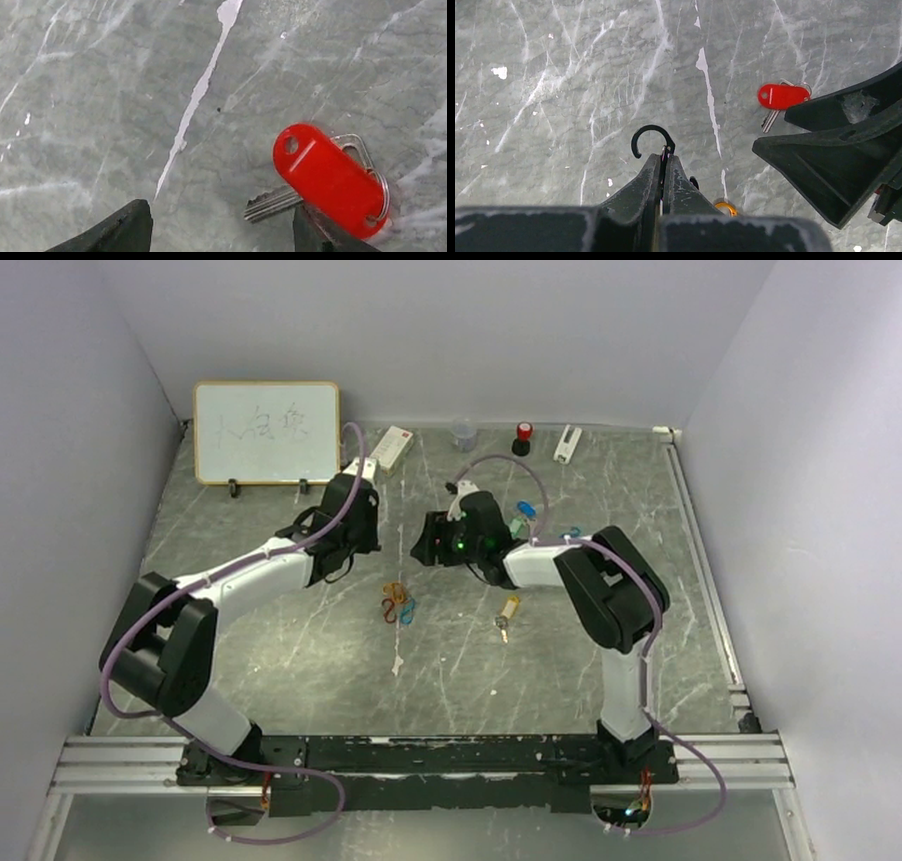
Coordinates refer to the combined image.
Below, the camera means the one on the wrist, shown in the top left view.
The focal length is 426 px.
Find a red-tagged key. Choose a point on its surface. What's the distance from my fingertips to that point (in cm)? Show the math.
Where the fingertips would meet: pixel (229, 206), depth ≈ 14.9 cm
Red-tagged key: pixel (333, 181), depth ≈ 14.5 cm
Ahead = object depth - fingertip depth = 14.5 - 14.9 = -0.4 cm
Right of the fingertips ≈ 3.6 cm
Down from the fingertips ≈ -0.9 cm
Distance = sqrt(ahead^2 + right^2 + down^2) = sqrt((-0.4)^2 + 3.6^2 + (-0.9)^2) = 3.7 cm
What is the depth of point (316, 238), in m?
0.11
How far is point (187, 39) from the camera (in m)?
0.19
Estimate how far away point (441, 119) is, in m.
0.14
